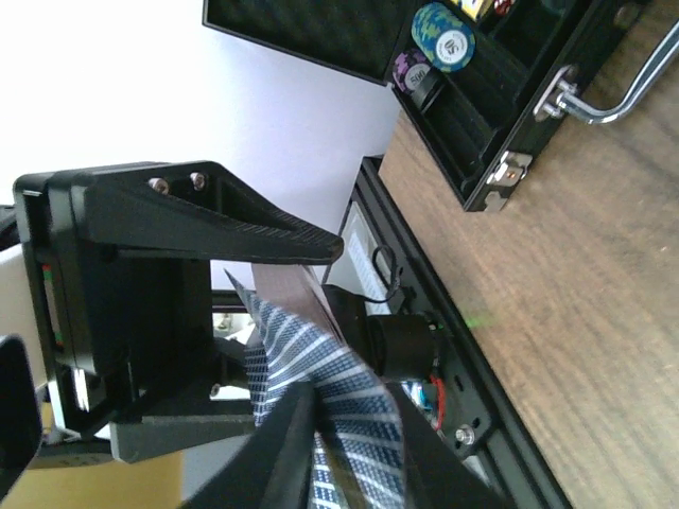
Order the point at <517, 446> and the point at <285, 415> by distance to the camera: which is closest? the point at <285, 415>
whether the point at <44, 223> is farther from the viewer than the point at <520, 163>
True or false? false
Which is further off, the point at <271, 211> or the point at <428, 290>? the point at <428, 290>
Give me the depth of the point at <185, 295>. 0.18 m
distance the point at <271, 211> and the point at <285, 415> 0.09 m
